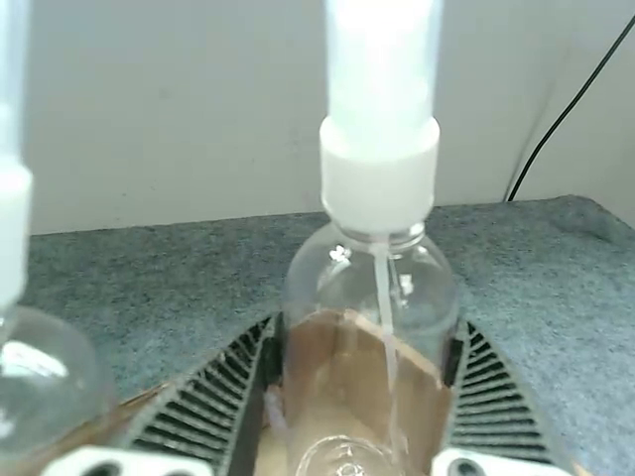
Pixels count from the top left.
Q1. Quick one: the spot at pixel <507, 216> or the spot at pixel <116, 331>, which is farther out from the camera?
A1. The spot at pixel <507, 216>

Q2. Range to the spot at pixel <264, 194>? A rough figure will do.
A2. 13 inches

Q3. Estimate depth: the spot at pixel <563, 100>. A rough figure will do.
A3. 15 inches

